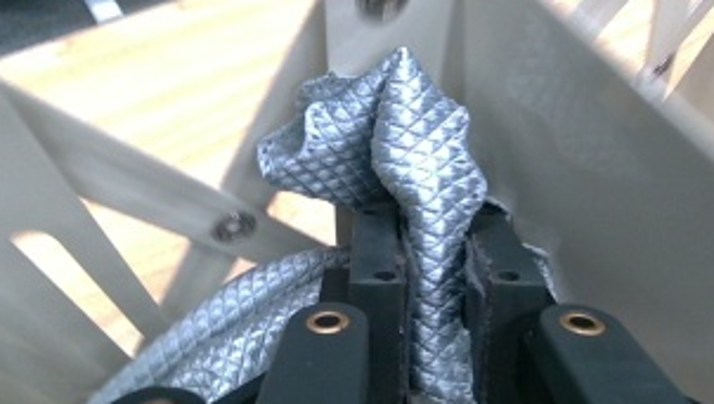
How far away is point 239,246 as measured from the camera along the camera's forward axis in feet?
0.312

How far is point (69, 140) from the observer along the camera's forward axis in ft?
0.263

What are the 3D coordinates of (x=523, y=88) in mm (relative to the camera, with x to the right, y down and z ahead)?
(28, -19, 86)

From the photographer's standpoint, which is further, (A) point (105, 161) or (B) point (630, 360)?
(A) point (105, 161)

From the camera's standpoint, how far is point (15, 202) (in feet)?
0.269

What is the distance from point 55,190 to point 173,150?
18.0 cm

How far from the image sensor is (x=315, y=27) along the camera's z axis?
0.083 m

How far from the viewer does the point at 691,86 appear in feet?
0.507

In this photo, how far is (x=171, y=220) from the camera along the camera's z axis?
101 millimetres

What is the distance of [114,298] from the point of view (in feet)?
0.365

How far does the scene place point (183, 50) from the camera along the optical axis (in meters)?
0.300

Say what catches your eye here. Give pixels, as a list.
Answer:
- bunched silver quilted cloth [422,152]

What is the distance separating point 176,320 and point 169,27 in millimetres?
254

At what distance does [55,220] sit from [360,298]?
0.054 metres

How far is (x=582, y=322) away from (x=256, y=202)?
2.21 inches

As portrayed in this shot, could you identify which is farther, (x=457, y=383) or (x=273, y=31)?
(x=273, y=31)

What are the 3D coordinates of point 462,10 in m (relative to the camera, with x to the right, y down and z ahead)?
(0.018, -0.032, 0.086)

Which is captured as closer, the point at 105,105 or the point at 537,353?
the point at 537,353
